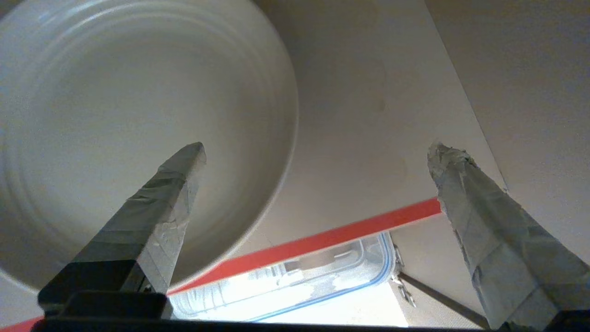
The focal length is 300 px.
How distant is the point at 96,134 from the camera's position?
8.00 inches

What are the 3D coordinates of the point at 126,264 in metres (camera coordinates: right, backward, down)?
(-0.041, -0.071, 0.023)

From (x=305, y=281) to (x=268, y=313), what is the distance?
5.8 centimetres

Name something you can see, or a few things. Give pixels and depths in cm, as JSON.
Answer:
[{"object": "dish", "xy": [115, 115], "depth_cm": 20.6}, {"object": "bare shelf", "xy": [368, 115], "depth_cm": 19.8}]

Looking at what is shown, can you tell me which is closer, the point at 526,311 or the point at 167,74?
the point at 526,311

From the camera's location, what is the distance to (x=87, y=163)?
0.20 metres

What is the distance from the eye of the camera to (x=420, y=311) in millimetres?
436

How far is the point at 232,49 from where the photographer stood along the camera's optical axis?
20.8 cm

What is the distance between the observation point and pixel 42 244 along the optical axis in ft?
0.56

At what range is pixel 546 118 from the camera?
0.437 ft

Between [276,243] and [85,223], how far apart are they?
121 mm

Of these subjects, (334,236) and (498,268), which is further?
(334,236)

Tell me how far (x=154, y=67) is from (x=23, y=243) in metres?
0.13

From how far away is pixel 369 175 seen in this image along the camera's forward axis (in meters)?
0.19

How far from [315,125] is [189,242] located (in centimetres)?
10.8

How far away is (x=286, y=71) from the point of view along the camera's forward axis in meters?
0.18

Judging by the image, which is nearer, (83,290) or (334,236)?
(83,290)

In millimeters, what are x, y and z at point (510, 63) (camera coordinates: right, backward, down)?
(105, -144, -51)
